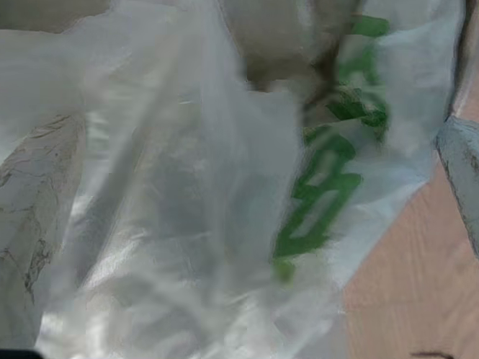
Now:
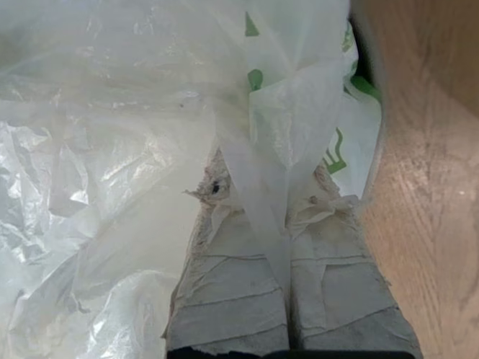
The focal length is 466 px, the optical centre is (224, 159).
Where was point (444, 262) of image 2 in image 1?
[438, 206]
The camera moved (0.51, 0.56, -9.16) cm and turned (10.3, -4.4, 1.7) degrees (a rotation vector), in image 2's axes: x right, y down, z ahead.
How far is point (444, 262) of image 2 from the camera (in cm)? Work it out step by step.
Match in image 1: (438, 206)
Lens distortion: small
Corrected for the turn = (438, 206) rotated by (-10.3, 4.4, -1.7) degrees = (494, 289)
Shift in x = 494 - 444 = 50 px
Pixels from centre = 494 - 224 = 270 px
Depth = (focal length × move right - pixels from centre × move ahead) / shift = (466 × 0.51 - 270 × (-9.16)) / 50 = (237.66 - (-2473.2)) / 50 = 2710.86 / 50 = 54.2 cm
